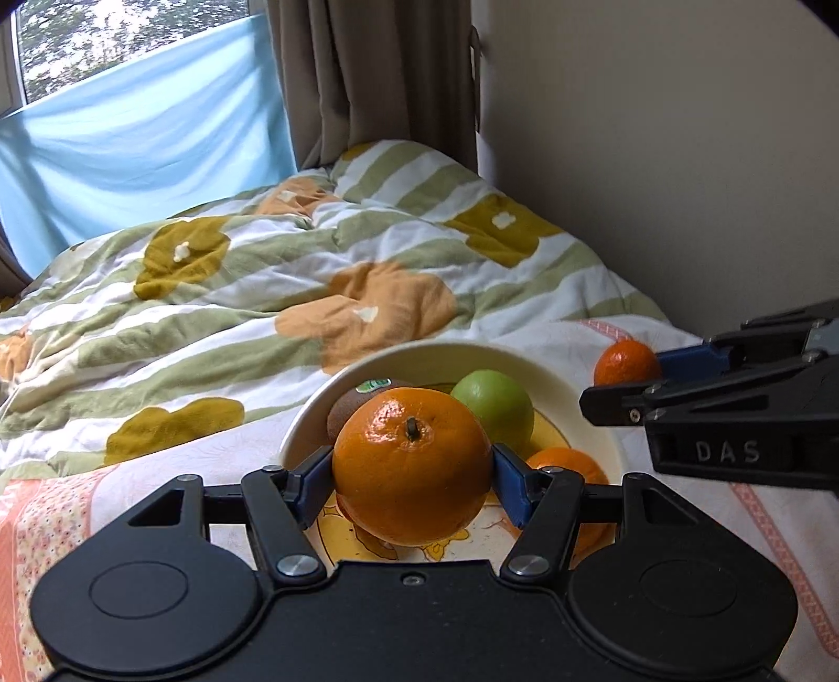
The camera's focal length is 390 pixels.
**Which side of the green apple is the midpoint between the kiwi and the green apple, right or left?**
Left

**Is this statement true or false: the green apple is not to the right of the kiwi?**
False

